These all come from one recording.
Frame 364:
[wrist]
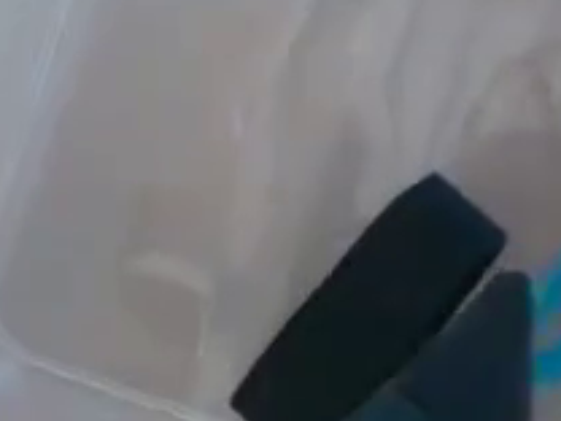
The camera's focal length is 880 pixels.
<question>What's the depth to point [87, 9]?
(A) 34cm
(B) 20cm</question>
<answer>B</answer>
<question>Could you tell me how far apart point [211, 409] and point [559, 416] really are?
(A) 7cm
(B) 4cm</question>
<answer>A</answer>
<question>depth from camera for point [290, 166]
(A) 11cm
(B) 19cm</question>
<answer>B</answer>
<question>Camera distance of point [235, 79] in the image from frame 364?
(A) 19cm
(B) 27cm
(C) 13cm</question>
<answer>A</answer>
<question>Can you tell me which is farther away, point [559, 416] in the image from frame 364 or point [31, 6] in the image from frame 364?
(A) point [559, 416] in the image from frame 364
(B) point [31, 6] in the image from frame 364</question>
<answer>B</answer>
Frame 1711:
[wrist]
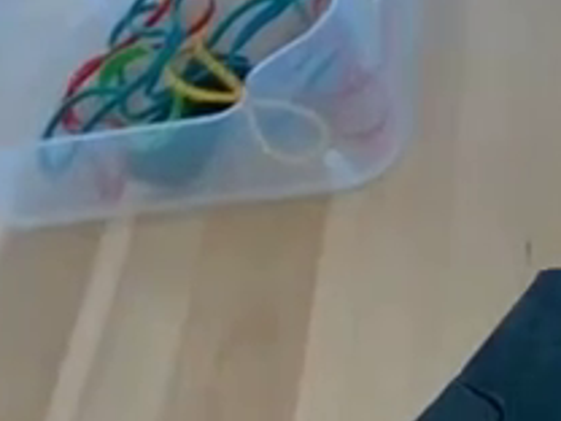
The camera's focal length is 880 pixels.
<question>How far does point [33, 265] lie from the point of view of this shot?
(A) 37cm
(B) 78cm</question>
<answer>A</answer>
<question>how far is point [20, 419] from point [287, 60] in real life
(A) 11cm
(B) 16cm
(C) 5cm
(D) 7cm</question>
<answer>B</answer>
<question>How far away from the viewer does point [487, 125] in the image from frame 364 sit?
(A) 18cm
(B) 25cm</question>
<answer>A</answer>
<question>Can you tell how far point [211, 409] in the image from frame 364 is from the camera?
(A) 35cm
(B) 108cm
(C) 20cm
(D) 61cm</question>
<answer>C</answer>
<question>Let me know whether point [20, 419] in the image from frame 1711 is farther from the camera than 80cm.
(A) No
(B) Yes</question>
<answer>A</answer>
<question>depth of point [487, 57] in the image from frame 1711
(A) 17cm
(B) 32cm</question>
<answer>B</answer>
